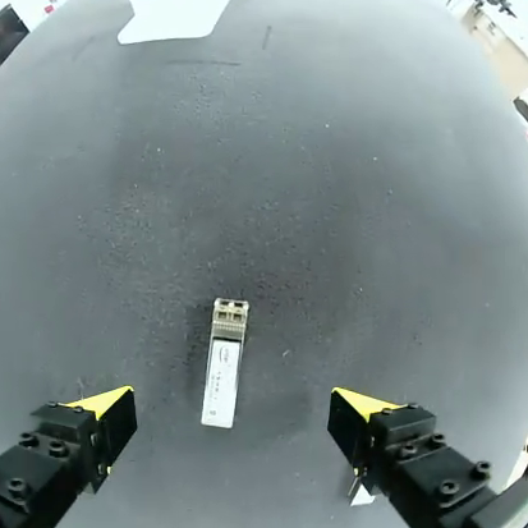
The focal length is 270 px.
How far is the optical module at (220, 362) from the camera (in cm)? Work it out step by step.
Actual span: about 1.4 cm
Endpoints: (207, 361), (240, 365)
Span in pixels = sqrt((240 - 207)^2 + (365 - 361)^2) = 33 px
Depth = focal length * actual span / span in pixels = 270 * 1.4 / 33 = 11.5 cm
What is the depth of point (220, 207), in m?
0.12
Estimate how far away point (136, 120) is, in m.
0.13
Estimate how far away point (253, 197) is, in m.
0.12
